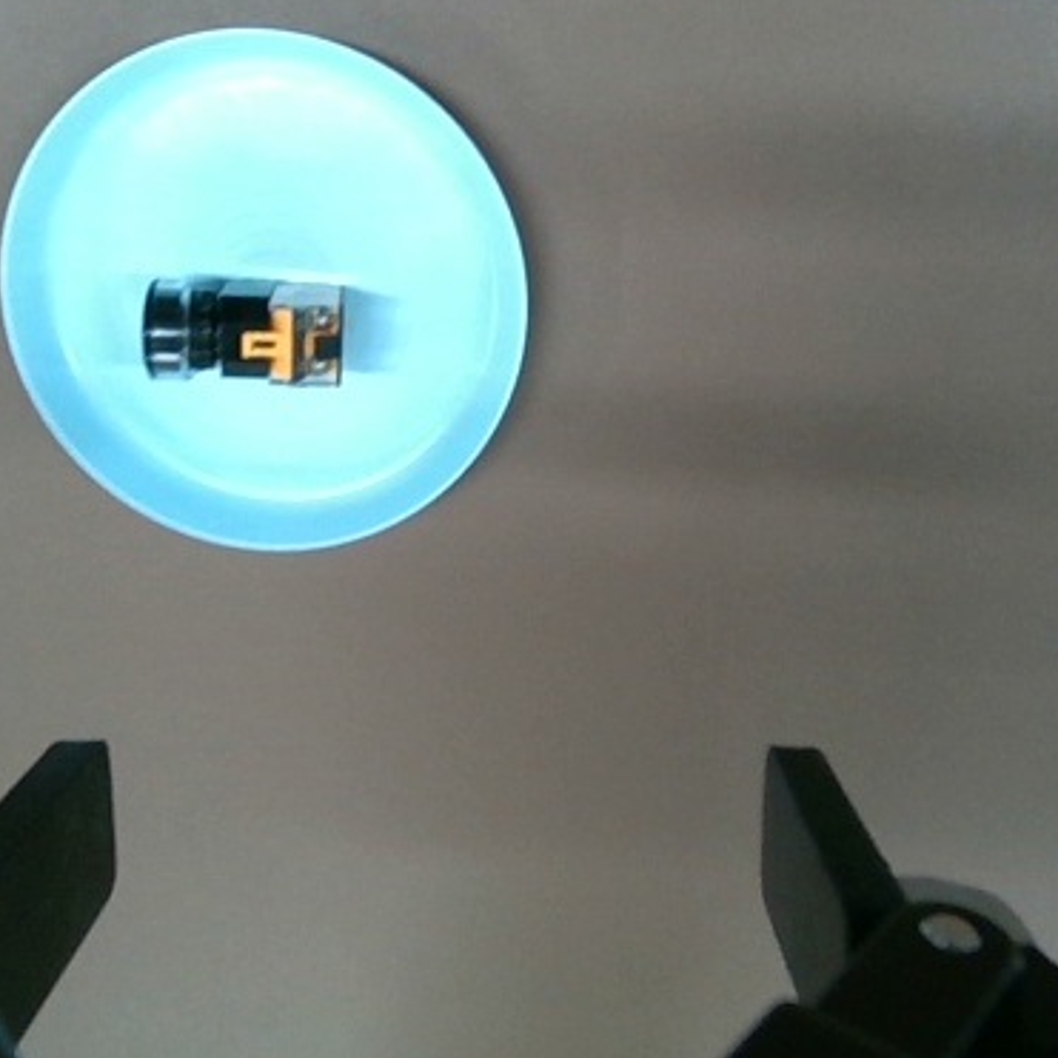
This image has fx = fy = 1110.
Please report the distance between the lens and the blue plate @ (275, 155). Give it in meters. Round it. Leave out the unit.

0.38

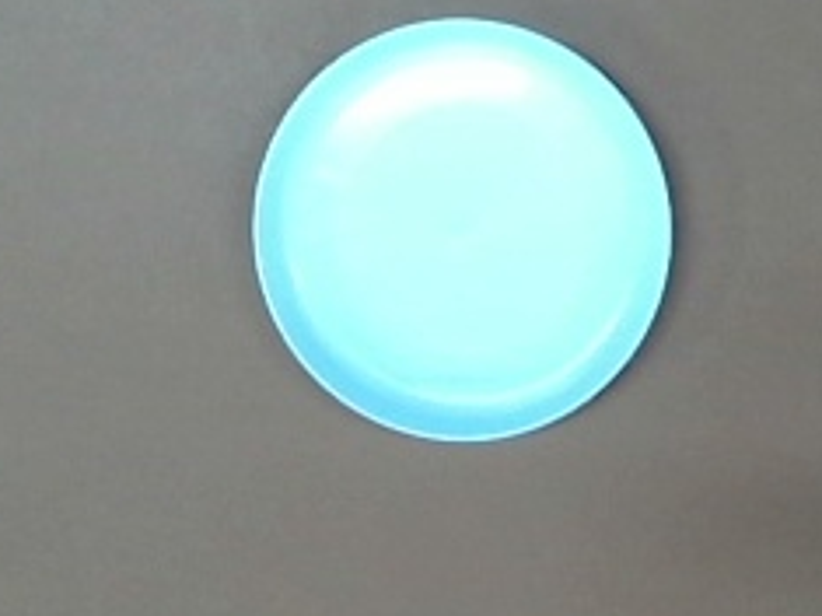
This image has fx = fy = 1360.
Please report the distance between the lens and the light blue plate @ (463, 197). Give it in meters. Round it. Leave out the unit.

0.61

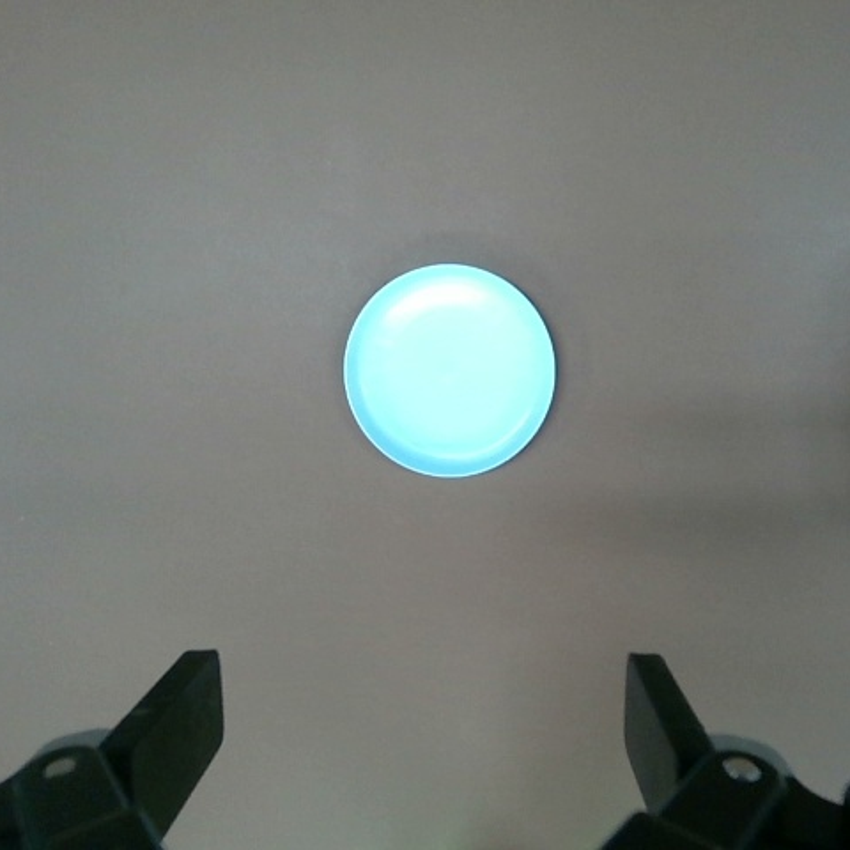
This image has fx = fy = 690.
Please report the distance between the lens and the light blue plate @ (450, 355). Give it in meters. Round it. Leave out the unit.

0.61

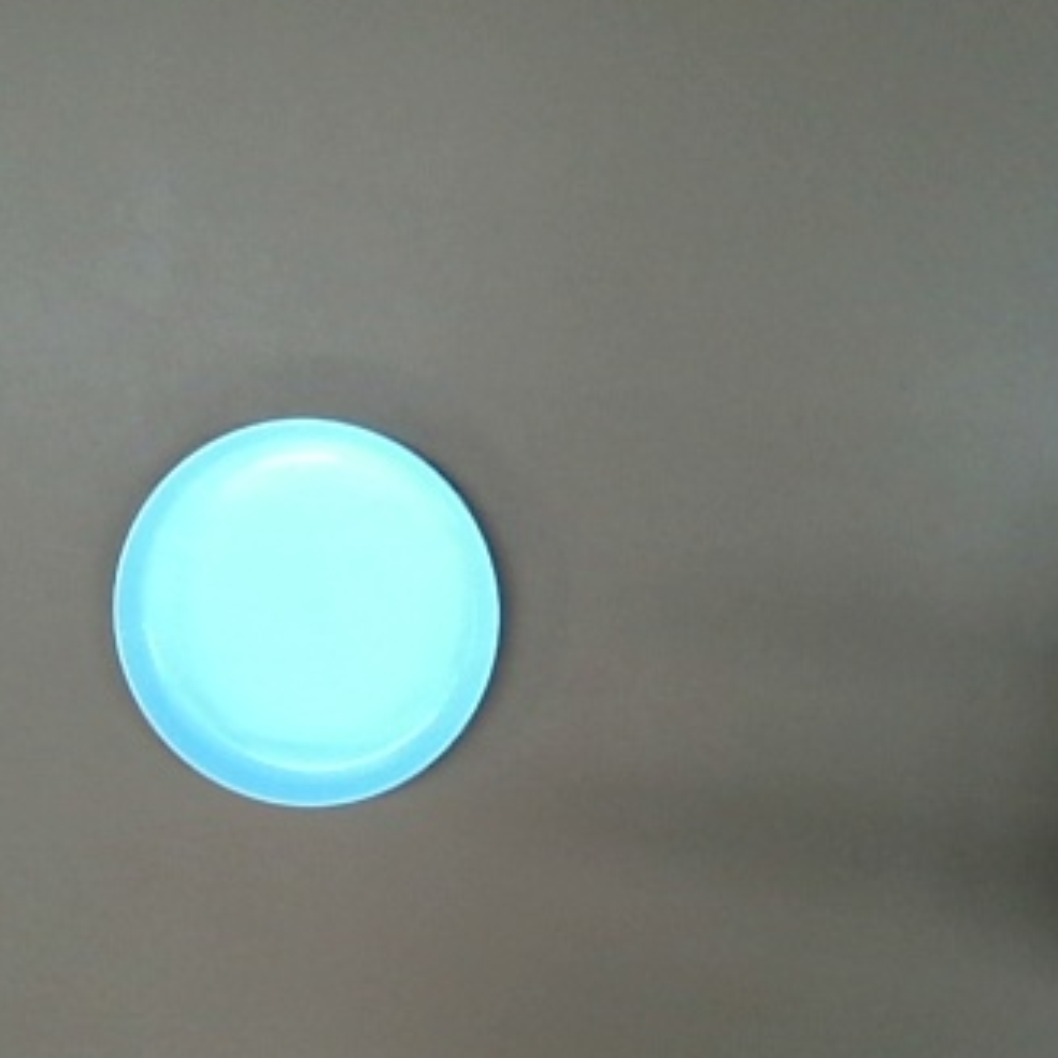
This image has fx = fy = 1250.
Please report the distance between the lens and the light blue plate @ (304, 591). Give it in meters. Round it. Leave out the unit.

0.61

